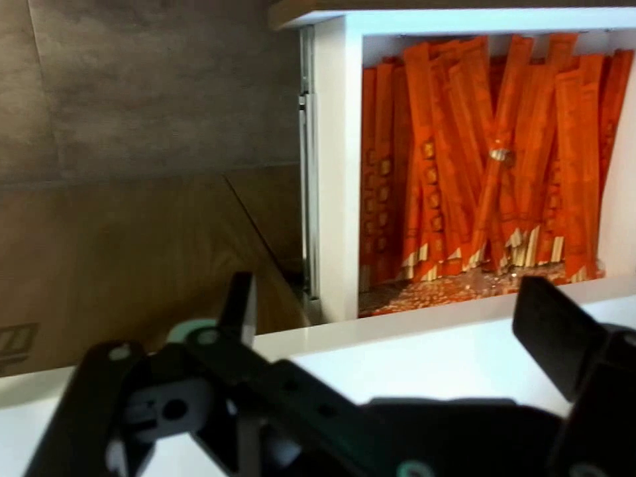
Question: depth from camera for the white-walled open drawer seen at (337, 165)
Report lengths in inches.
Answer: 16.4

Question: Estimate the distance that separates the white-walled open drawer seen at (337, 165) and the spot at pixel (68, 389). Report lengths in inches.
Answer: 13.5

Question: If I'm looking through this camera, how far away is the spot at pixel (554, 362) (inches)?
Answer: 5.5

